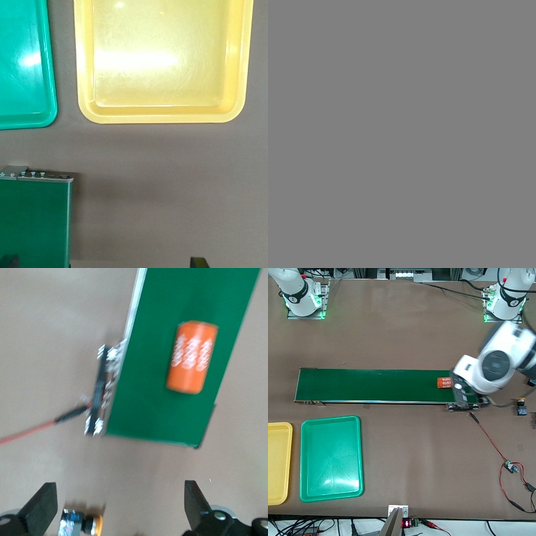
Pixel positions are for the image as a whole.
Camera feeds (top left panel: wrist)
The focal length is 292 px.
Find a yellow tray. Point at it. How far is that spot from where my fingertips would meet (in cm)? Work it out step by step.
Where the fingertips would meet: at (107, 264), depth ≈ 16.4 cm
Yellow tray: at (162, 115), depth ≈ 46.9 cm
Forward = object depth - fingertip depth = 46.9 - 16.4 = 30.5 cm
Right of the fingertips ≈ 6.9 cm
Down from the fingertips ≈ -12.9 cm
Total distance = √(forward² + right² + down²) = √(30.5² + 6.9² + (-12.9)²) = 33.8 cm
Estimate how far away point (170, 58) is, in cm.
46.7
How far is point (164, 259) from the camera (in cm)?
54.8
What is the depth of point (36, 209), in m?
0.444
